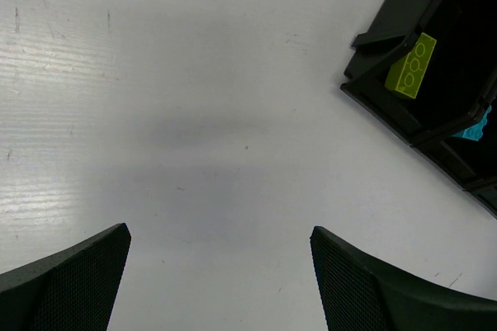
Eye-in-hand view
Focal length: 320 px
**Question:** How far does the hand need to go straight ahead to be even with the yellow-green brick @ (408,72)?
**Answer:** ~23.9cm

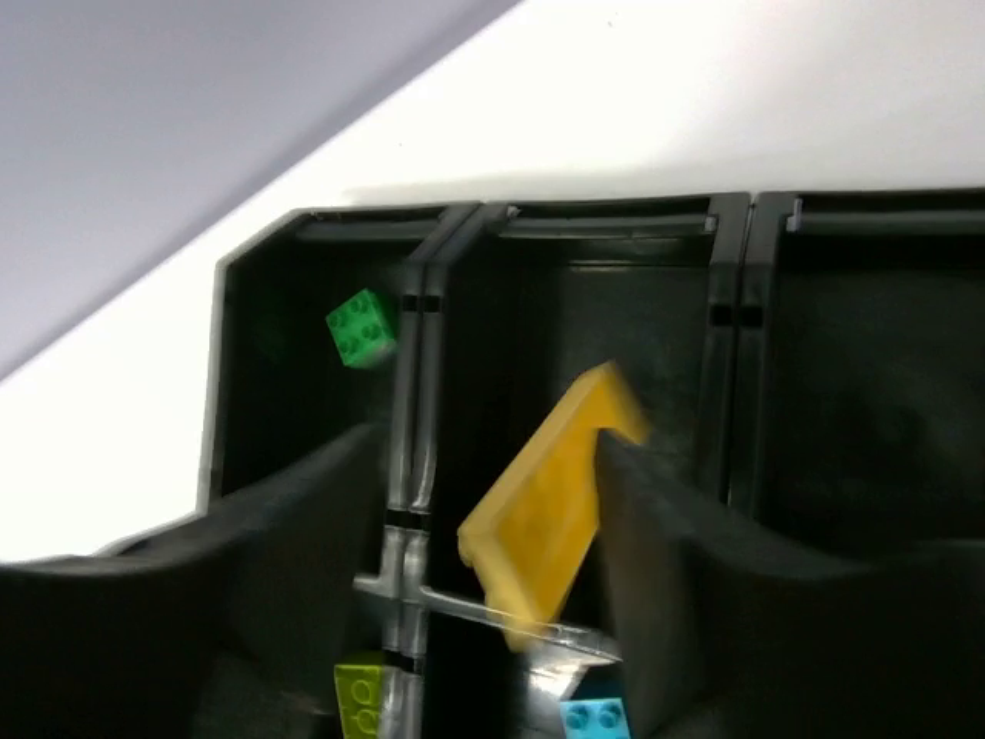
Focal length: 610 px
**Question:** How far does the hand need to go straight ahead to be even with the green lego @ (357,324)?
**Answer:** ~14.8cm

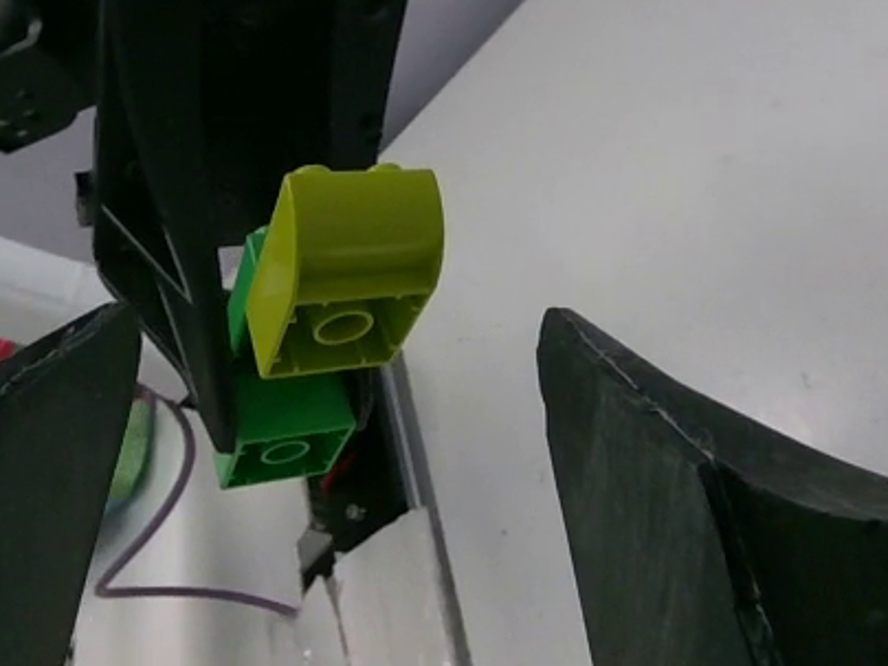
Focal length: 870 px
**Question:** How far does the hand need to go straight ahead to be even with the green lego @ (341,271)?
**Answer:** ~1.7cm

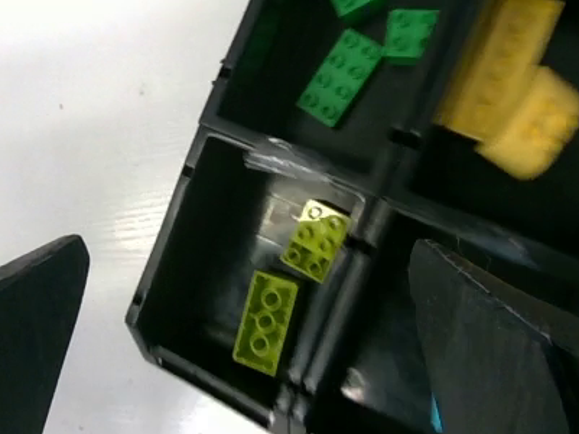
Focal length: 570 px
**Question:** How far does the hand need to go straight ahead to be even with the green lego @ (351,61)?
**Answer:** ~22.7cm

